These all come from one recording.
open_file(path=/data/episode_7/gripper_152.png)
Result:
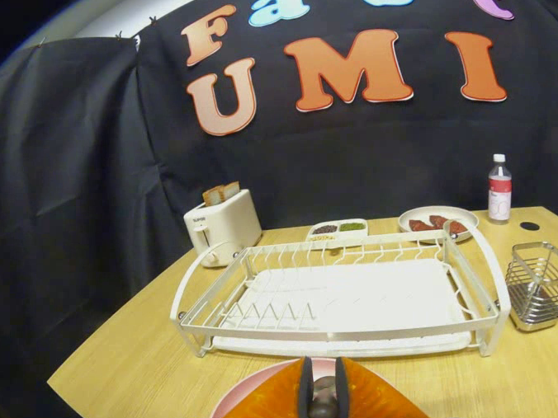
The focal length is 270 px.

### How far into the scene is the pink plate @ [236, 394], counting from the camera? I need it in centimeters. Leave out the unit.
21.3

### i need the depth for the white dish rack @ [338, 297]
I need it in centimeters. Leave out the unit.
39.0

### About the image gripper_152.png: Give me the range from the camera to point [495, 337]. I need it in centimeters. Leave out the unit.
18.2

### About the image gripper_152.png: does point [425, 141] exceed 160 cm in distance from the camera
no

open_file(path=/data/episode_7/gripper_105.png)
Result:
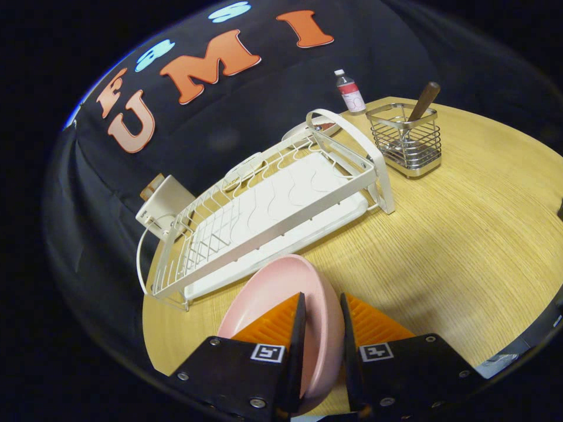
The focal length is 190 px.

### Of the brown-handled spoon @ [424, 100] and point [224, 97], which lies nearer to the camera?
brown-handled spoon @ [424, 100]

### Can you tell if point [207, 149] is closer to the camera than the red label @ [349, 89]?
no

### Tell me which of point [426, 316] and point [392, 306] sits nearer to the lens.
point [426, 316]

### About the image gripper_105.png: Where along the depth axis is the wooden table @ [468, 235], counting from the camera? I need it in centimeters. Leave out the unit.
11.8

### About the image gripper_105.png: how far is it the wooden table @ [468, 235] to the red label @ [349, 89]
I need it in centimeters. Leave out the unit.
53.8

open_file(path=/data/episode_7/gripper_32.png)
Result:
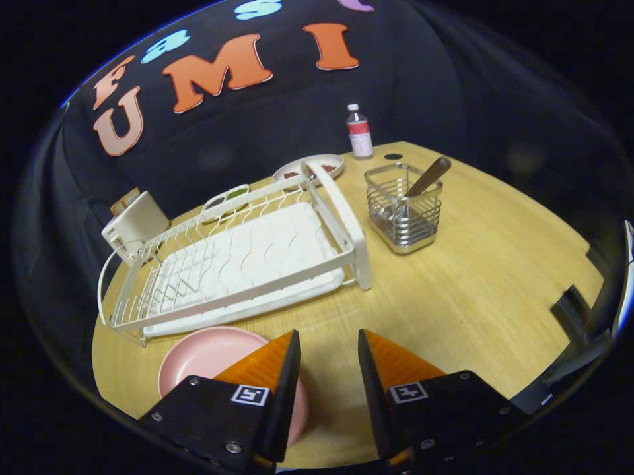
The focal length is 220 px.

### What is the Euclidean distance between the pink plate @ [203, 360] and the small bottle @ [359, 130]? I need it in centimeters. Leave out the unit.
63.3

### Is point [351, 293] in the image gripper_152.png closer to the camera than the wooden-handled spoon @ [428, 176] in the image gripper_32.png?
no

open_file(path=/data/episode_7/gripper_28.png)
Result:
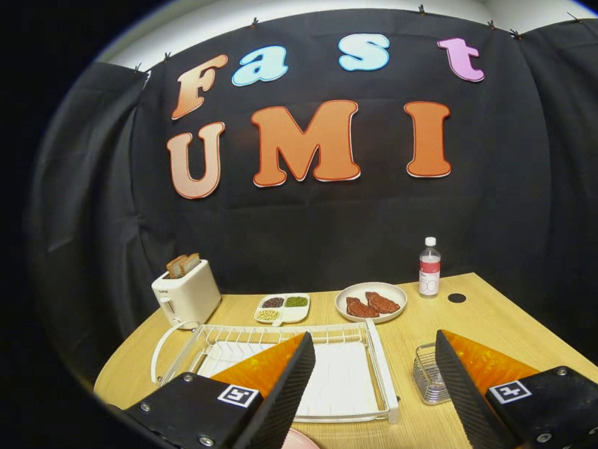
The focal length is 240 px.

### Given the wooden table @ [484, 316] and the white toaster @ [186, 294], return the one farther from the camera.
white toaster

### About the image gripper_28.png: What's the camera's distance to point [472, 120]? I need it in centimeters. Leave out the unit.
60.8

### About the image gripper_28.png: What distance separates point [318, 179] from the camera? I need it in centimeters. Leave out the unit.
76.4

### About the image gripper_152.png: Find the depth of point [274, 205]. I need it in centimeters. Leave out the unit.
93.4

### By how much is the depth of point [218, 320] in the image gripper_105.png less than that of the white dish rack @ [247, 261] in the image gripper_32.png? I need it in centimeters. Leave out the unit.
9.8

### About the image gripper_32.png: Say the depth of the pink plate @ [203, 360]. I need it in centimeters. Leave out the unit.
19.4

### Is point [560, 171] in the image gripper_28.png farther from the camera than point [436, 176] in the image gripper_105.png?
yes

